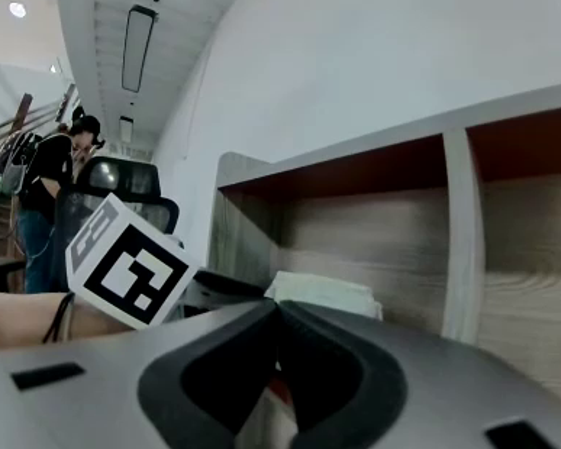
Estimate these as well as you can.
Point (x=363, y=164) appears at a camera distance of 0.153 m.
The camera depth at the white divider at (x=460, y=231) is 0.083 m.
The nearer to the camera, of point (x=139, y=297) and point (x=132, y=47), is point (x=139, y=297).
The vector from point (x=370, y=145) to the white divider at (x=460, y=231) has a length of 0.071 m.
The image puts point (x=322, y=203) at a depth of 0.332 m.
